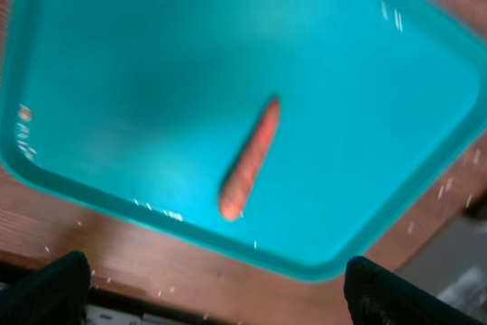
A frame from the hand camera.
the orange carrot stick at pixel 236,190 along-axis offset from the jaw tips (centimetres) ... 18
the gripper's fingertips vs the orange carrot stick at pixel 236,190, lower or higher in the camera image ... lower
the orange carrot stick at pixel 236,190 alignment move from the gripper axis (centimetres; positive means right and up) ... +2, -8
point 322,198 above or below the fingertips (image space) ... above
